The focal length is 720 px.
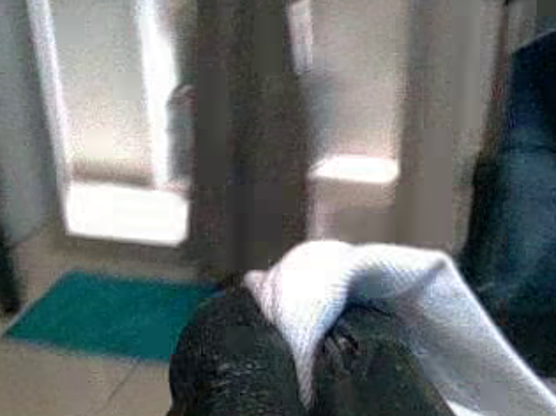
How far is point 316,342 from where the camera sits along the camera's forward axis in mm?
77

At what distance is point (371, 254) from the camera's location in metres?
0.096

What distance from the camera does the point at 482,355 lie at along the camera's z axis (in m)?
0.106

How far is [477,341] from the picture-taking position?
4.19 inches

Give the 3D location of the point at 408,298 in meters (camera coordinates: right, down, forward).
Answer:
(0.018, 0.012, 0.099)

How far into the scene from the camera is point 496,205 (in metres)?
0.582

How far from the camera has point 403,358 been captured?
74 millimetres

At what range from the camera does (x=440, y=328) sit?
104mm

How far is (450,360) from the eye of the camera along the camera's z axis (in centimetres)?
10.6

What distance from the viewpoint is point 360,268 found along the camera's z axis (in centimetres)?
9.0
